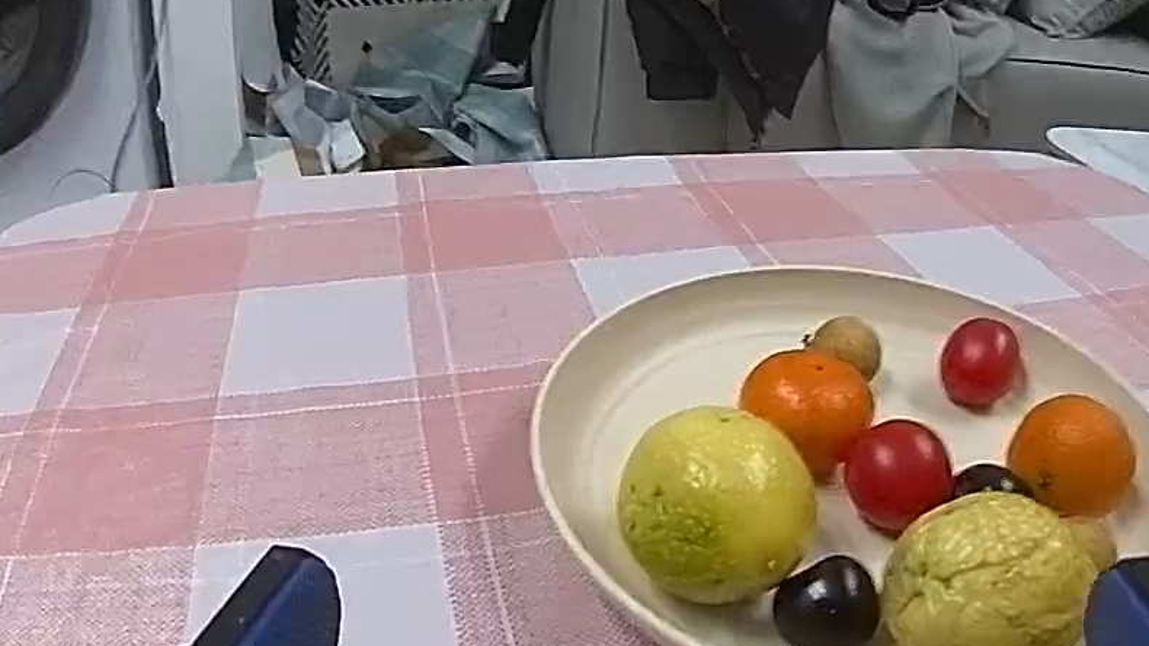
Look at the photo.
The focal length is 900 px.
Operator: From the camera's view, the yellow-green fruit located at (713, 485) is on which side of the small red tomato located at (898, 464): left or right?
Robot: left
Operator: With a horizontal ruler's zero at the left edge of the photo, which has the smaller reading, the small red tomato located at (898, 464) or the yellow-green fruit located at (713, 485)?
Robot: the yellow-green fruit
